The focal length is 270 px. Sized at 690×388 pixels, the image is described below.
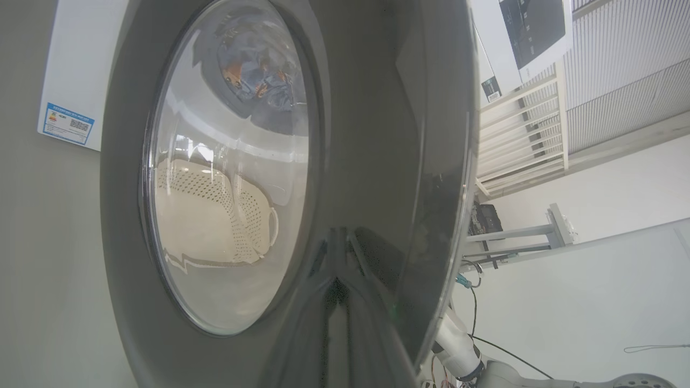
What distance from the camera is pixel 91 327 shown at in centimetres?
44.1

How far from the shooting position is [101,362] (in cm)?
42.8

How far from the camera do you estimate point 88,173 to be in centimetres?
52.1

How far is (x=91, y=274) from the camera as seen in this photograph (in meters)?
0.469

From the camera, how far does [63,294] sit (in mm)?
431

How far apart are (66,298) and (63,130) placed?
0.953ft

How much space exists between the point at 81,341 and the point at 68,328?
0.098 ft

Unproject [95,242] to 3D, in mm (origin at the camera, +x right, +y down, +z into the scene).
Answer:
(-481, 101, 491)

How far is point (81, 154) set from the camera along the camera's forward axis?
1.706ft

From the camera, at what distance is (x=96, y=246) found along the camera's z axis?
0.490 m

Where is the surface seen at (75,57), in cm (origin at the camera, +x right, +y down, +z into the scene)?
(-34.8, -17.2, 32.1)

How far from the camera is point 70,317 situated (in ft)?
1.395

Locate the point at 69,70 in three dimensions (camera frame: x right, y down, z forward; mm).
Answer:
(-372, -161, 335)

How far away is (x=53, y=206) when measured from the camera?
0.463 m
